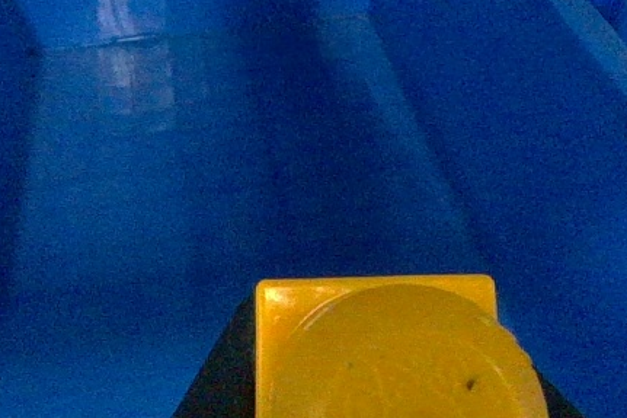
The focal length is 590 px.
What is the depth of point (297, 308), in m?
0.075
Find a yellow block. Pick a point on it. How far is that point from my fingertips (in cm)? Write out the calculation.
Where the fingertips would meet: at (350, 319), depth ≈ 10.0 cm
Yellow block: at (400, 409), depth ≈ 6.3 cm
Ahead = object depth − fingertip depth = 6.3 − 10.0 = -3.7 cm
Right of the fingertips ≈ 0.2 cm
Down from the fingertips ≈ 0.1 cm
Total distance = √(ahead² + right² + down²) = √((-3.7)² + 0.2² + 0.1²) = 3.7 cm
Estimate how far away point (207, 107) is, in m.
0.473
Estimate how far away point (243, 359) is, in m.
0.073
